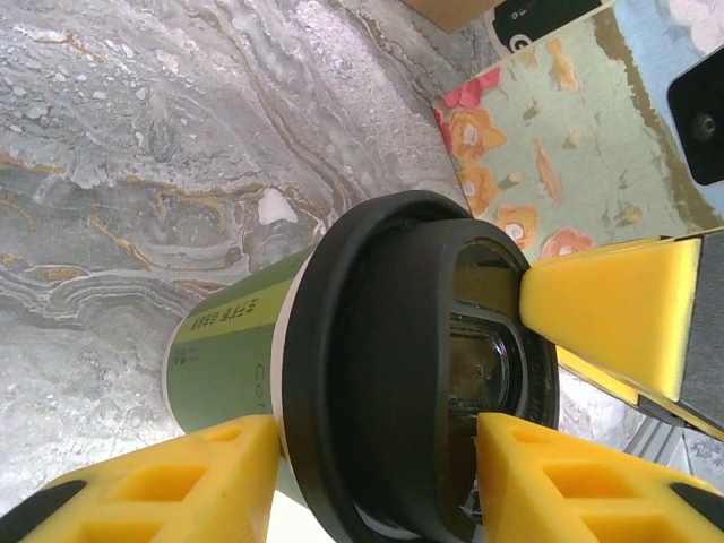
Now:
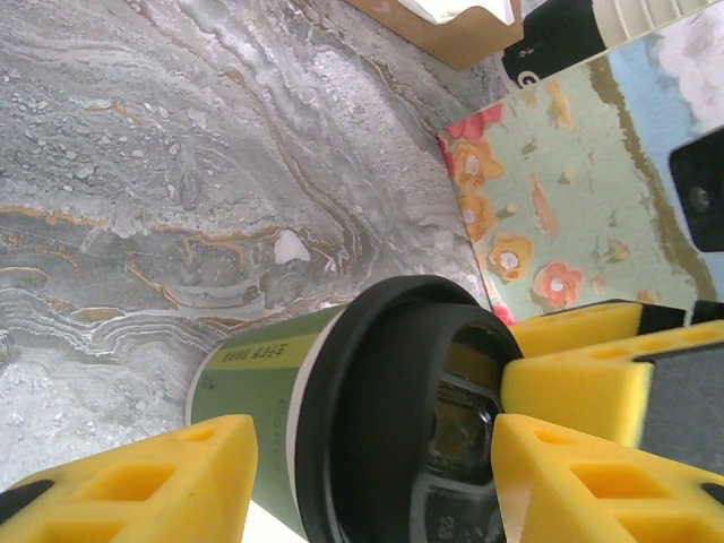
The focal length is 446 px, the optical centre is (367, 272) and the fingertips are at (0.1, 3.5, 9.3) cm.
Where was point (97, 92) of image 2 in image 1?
[49, 22]
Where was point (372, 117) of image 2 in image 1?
[360, 73]
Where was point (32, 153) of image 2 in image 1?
out of view
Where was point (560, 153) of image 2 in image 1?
[564, 116]
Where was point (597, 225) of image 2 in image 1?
[607, 189]
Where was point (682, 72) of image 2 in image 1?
[695, 20]
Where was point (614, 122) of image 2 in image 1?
[622, 79]
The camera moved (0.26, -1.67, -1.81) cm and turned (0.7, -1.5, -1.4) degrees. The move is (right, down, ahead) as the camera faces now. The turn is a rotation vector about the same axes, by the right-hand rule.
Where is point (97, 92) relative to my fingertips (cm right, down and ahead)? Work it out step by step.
In image 1: (49, 22)
Lens distortion: small
With the camera's turn undone = (49, 22) rotated by (-0.7, 1.5, 1.4) degrees = (74, 26)
Shift in y = 26 − 92 = -66 px
Pixels from centre = 26 − 272 = -246 px
Depth = (focal length × move down − pixels from centre × move ahead) ÷ shift = (446 × (-1.67) − (-246) × (-1.81)) ÷ (-66) = (-744.82 − 445.26) ÷ (-66) = -1190.08 ÷ (-66) = 18.0 cm
Right of the camera ≈ -11.1 cm
Down from the camera ≈ -7.4 cm
From the fingertips = (right, down, depth) − fingertips = (-11.1, -7.4, 18.0) − (0.1, 3.5, 9.3) = (-11.2, -10.9, 8.7) cm
Is that point where the fingertips would close? no
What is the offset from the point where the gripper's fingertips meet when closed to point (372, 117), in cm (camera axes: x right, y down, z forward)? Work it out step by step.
In image 1: (360, 73)
Lens distortion: small
With the camera's turn undone = (360, 73) rotated by (-0.7, 1.5, 1.4) degrees = (376, 80)
Shift in y = 80 − 117 = -37 px
Pixels from centre = 80 − 272 = -192 px
Depth = (focal length × move down − pixels from centre × move ahead) ÷ shift = (446 × (-1.67) − (-192) × (-1.81)) ÷ (-37) = (-744.82 − 347.52) ÷ (-37) = -1092.34 ÷ (-37) = 29.5 cm
Right of the camera = (x − centre x) × depth ÷ focal length = (372 − 367) × 29.5 ÷ 446 = 0.3 cm
Down from the camera = (y − centre y) × depth ÷ focal length = (117 − 272) × 29.5 ÷ 446 = -10.3 cm
From the fingertips = (right, down, depth) − fingertips = (0.3, -10.3, 29.5) − (0.1, 3.5, 9.3) = (0.2, -13.8, 20.2) cm
Is that point where the fingertips would close? no
